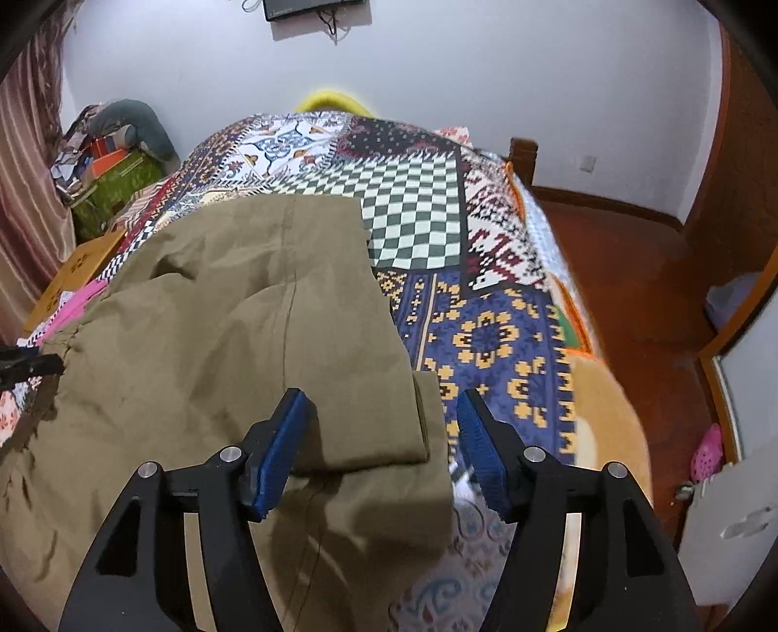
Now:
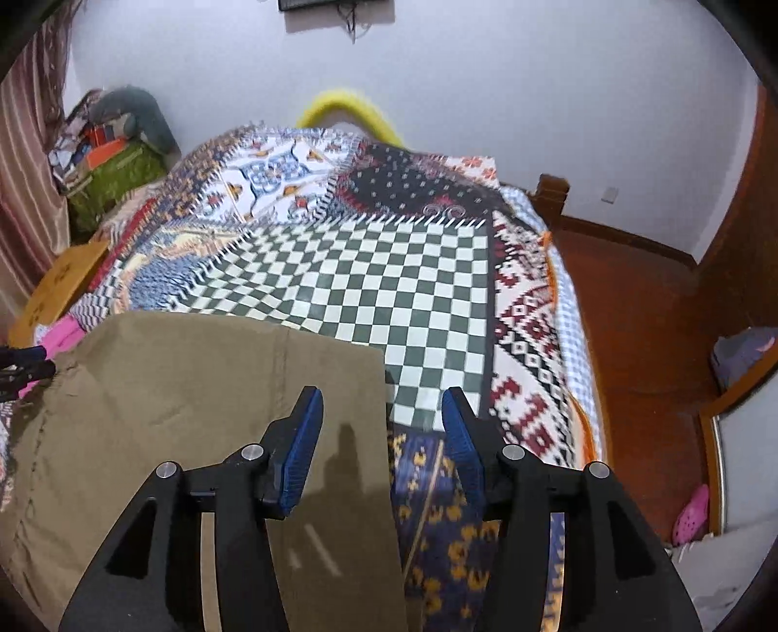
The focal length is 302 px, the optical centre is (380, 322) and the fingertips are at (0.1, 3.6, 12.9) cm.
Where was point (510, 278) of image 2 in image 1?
[474, 179]
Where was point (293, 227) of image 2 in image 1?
[305, 175]
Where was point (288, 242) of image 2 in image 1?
[302, 183]
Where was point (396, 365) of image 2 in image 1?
[389, 259]
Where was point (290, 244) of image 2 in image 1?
[304, 184]
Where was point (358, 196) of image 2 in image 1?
[355, 149]
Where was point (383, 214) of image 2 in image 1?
[375, 157]
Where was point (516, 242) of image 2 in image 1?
[479, 163]
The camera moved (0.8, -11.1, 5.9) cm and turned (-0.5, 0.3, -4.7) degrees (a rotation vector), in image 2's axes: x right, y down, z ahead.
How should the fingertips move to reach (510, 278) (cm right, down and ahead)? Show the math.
Match in image 1: (474, 179)
Lens distortion: too large to triangulate
Depth ≈ 22.9 cm
Right of the camera ≈ 10.7 cm
Down from the camera ≈ -3.6 cm
From the fingertips = (right, down, depth) − fingertips = (10.7, -3.6, 22.9) − (0.1, 3.6, 12.9) = (10.6, -7.2, 10.0) cm
If I closed now, would that point be between the fingertips? no
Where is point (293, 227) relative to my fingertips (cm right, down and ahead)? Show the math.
Match in image 1: (305, 175)
Lens distortion: too large to triangulate
Depth ≈ 31.4 cm
Right of the camera ≈ -9.6 cm
Down from the camera ≈ -10.6 cm
From the fingertips = (right, down, depth) − fingertips = (-9.6, -10.6, 31.4) − (0.1, 3.6, 12.9) = (-9.7, -14.2, 18.5) cm
If I closed now, would that point be between the fingertips? no
